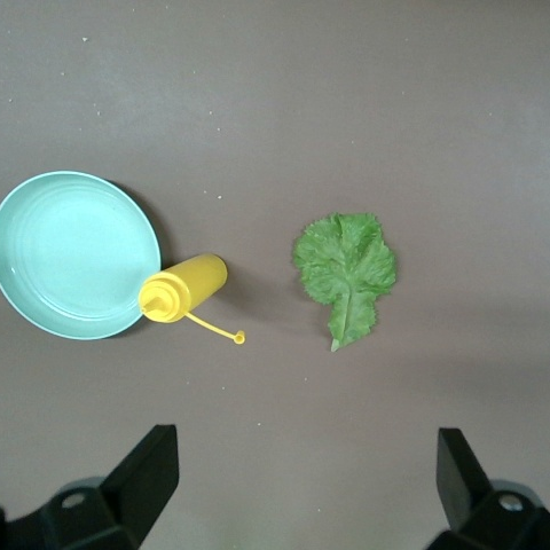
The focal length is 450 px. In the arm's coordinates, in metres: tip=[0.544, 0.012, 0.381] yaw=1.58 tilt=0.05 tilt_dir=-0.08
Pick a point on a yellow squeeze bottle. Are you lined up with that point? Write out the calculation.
Yellow squeeze bottle: at (179, 289)
Going straight down, the gripper lands at: (330, 275)
Gap right in the picture ≈ -0.136 m
Gap up in the picture ≈ 0.008 m (as if seen from straight overhead; perspective puts the point's pixel below the landing spot)
Picture right, in the arm's axes = (cos(yaw), sin(yaw)) = (cos(1.58), sin(1.58)) = (-0.009, 1.000)
Picture up, in the arm's axes = (-sin(yaw), cos(yaw)) = (-1.000, -0.009)
Move = gap right × picture right + gap up × picture up = -0.136 × (-0.009, 1.000) + 0.008 × (-1.000, -0.009) = (-0.007, -0.136) m
Goal = tip + move = (0.544, 0.012) + (-0.007, -0.136) = (0.537, -0.124) m
Length of the move = √((-0.007)² + (-0.136)²) = 0.136 m
Lined up (within 0.02 m)? 0.136 ≥ 0.02, so no
